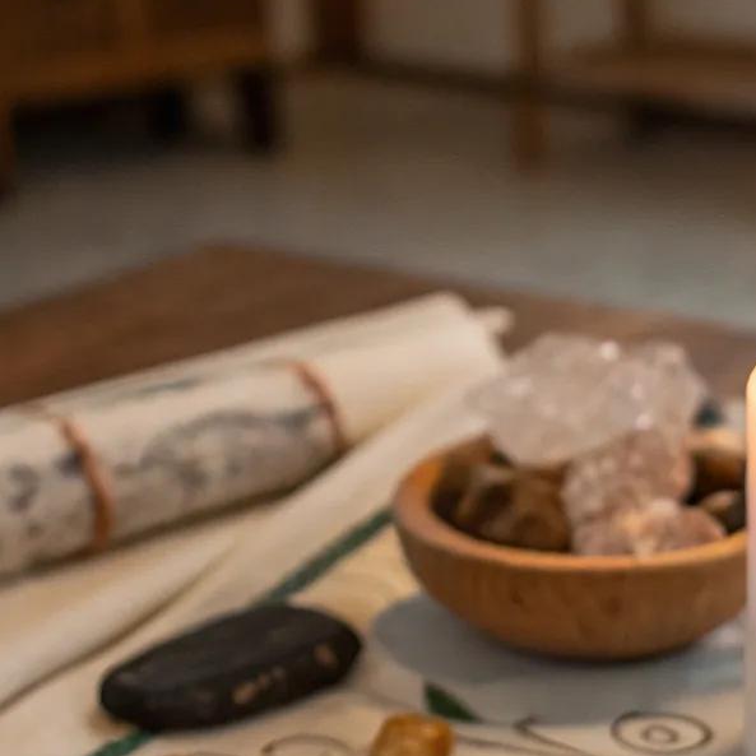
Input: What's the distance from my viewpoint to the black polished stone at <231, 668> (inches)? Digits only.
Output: 36.0
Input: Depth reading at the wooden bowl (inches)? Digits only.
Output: 35.5
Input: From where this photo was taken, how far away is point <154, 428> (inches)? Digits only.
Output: 40.5
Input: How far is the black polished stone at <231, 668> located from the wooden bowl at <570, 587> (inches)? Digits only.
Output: 3.8
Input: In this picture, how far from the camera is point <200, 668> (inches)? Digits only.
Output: 36.0
